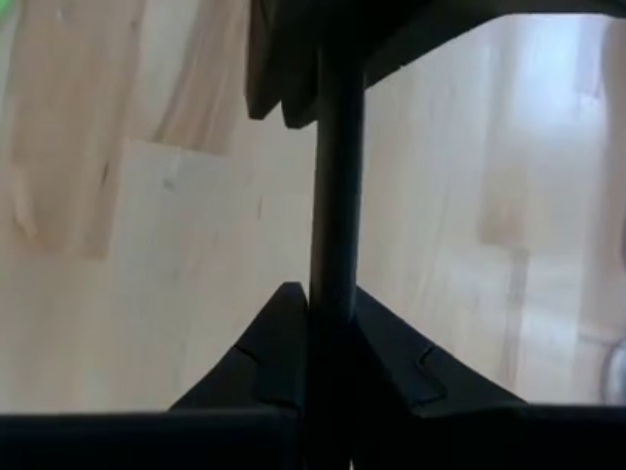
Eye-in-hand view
### What is the direct line distance between pixel (218, 153) and pixel (308, 167)? Measure in mm. Roughly is fine. Just the number.
41

### From where this photo was taken, how far away is pixel (218, 153)? Measure in mm. Roughly is fine. Just the number.
207

### Tell me the distance between the camera and pixel (201, 367). Measure in mm. Roughly is fine. Just the number.
206

### Pixel (67, 160) is how far from pixel (453, 158)? Measure in mm. Roughly is fine. Just the number.
180

### Pixel (201, 367) is how far from pixel (384, 316)? Measure in mm. Roughly is fine. Just the number.
137

### For pixel (453, 158) and pixel (308, 167), which is farther from the camera?
pixel (453, 158)

### Along the viewing direction, how far away is pixel (200, 62)? Measure in mm. Roughly is fine. Just the number.
203

